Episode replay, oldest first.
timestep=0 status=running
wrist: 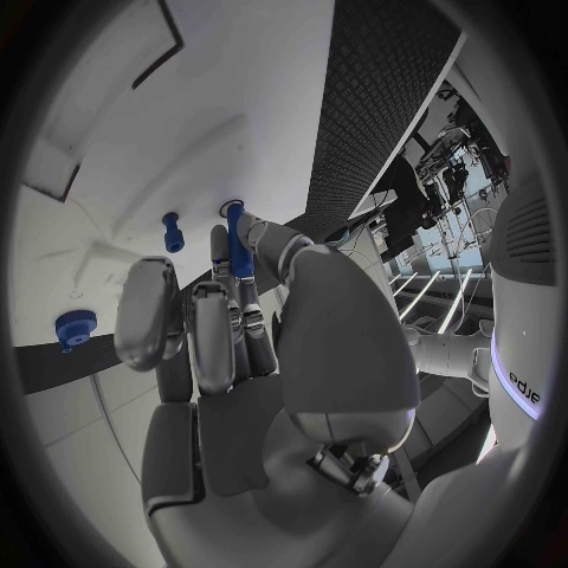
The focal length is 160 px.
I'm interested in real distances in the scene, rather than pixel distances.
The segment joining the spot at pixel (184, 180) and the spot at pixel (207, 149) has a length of 2.1 cm.
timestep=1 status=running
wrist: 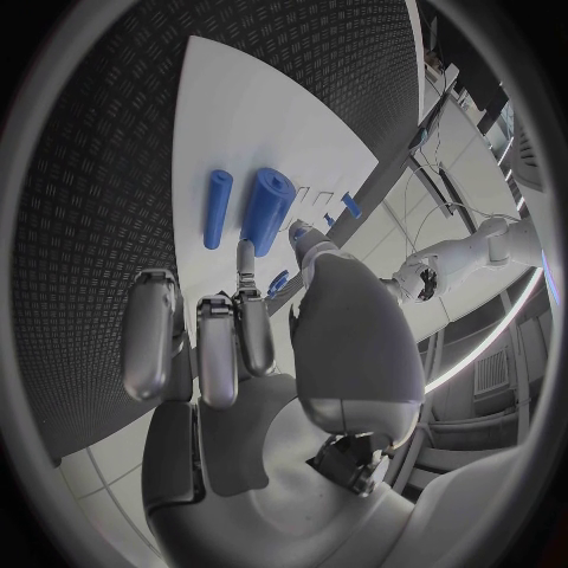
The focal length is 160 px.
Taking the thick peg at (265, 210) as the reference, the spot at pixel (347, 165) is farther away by 8.7 cm.
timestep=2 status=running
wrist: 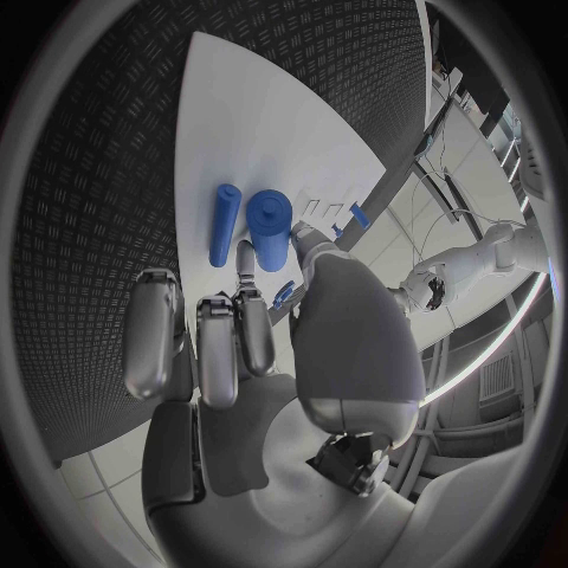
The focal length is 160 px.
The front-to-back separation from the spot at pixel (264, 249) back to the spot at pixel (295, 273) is 25.2 cm.
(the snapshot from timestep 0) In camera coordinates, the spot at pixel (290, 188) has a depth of 15.4 cm.
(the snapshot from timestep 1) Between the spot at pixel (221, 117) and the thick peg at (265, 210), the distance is 6.0 cm.
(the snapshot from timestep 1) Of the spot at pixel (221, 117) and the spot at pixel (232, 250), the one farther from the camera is the spot at pixel (232, 250).
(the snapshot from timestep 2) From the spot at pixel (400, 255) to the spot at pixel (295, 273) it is 135.5 cm.
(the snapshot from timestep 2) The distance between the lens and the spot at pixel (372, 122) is 12.6 cm.
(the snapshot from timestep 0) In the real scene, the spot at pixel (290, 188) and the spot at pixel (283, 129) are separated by 6.8 cm, point to point.
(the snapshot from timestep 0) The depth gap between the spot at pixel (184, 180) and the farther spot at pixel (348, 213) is 30.0 cm.
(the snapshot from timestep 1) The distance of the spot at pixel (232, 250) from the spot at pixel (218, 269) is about 2.6 cm.
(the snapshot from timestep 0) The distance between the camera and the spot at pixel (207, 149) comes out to 7.2 cm.
